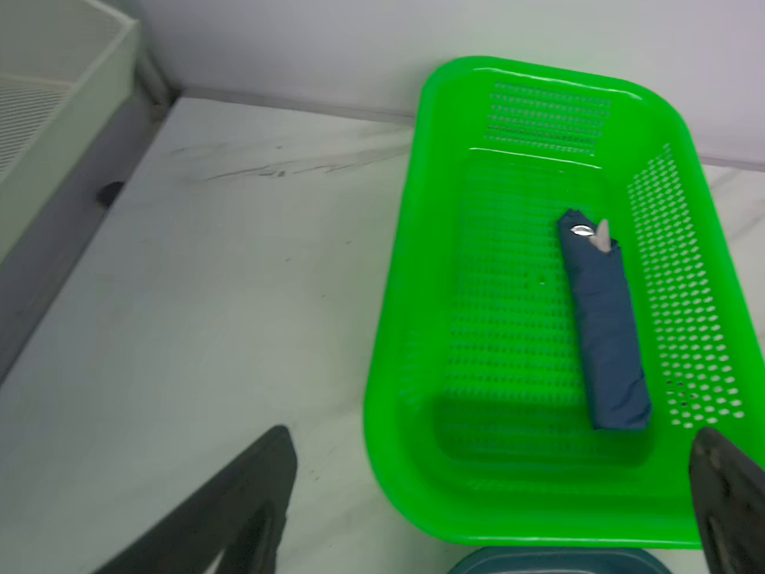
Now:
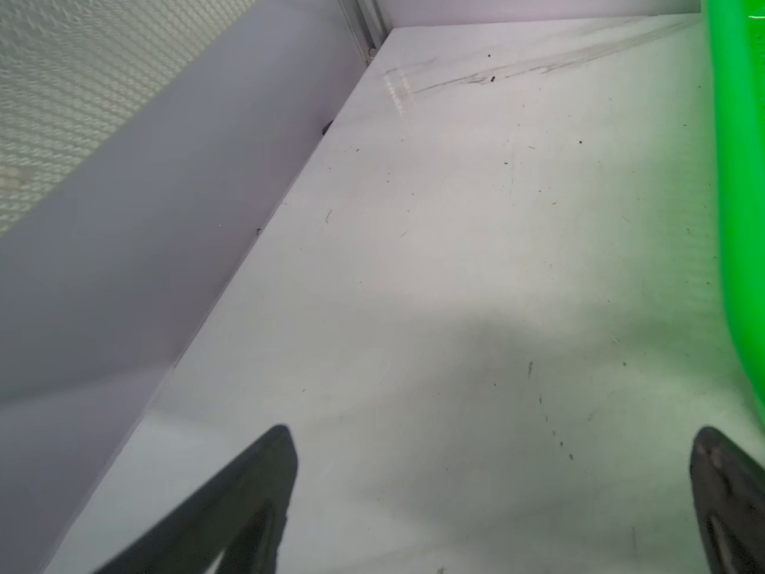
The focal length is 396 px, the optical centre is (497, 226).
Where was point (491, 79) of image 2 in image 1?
[281, 174]
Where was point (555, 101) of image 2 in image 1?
[332, 202]
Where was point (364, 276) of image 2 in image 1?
[156, 365]
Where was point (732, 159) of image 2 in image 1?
[383, 330]
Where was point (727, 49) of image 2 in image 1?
[399, 252]
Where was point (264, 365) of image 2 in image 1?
[54, 457]
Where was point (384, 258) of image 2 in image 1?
[175, 348]
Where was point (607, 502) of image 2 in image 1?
[336, 499]
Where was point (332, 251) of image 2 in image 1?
[120, 344]
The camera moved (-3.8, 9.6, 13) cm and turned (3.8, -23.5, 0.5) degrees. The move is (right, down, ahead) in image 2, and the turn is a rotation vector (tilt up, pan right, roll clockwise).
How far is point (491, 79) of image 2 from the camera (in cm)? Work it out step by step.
In image 1: (281, 174)
Lens distortion: small, but non-square pixels can throw off triangulation
Estimated depth ≈ 33.7 cm
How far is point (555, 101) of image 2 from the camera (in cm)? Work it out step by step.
In image 1: (332, 202)
Lens distortion: small, but non-square pixels can throw off triangulation
Estimated depth ≈ 30.6 cm
